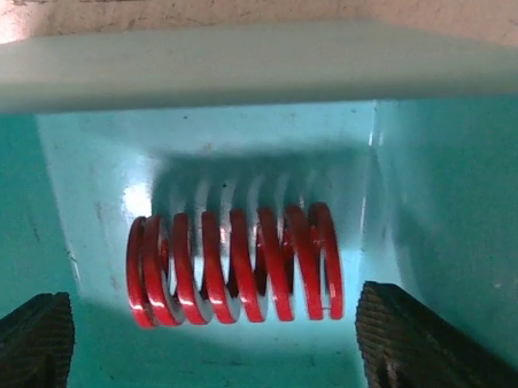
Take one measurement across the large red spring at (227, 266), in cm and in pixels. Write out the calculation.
Real span ~ 5.6 cm
Edges: (126, 272), (339, 260)
Apparent span = sqrt((339 - 126)**2 + (272 - 260)**2) = 213 px
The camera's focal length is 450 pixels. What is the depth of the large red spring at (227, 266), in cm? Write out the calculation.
Distance from the camera = focal length * real span / apparent span = 450 * 5.6 / 213 = 11.8 cm
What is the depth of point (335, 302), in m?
0.114
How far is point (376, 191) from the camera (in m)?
0.118
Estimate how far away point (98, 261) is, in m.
0.139
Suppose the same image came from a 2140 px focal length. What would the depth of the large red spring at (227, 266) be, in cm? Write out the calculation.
Distance from the camera = focal length * real span / apparent span = 2140 * 5.6 / 213 = 56.3 cm
